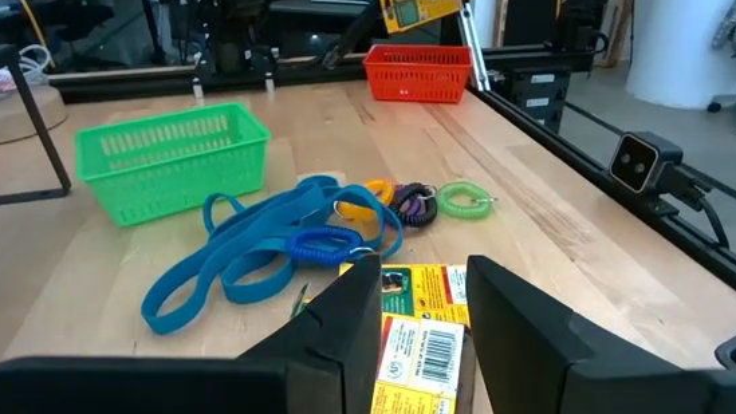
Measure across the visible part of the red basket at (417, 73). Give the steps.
True span: about 13.8 cm
Opposite edges: (366, 72), (468, 75)
Span in pixels = sqrt((468 - 366)^2 + (75 - 72)^2) = 102 px
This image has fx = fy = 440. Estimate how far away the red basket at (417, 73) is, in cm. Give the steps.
Depth = focal length * true span / span in pixels = 440 * 13.8 / 102 = 59.5 cm
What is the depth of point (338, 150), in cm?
48.0
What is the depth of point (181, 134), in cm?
42.3
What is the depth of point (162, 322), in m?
0.25
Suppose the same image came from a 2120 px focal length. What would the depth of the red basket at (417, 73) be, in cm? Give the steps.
Depth = focal length * true span / span in pixels = 2120 * 13.8 / 102 = 286.8 cm
